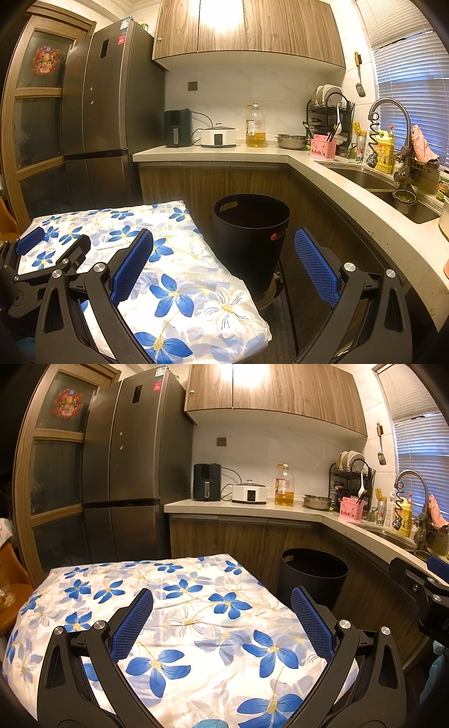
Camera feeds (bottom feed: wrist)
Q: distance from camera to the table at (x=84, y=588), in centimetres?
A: 35.7
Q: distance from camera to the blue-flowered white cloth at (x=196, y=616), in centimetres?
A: 33.3
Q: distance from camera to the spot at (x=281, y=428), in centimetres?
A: 124.3
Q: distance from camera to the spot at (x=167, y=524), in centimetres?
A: 107.4
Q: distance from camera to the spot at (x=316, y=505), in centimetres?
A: 120.4
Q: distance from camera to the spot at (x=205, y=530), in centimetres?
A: 104.8
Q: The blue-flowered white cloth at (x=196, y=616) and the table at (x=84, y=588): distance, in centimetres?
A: 34.3
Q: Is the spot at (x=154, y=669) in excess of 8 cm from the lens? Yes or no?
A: Yes
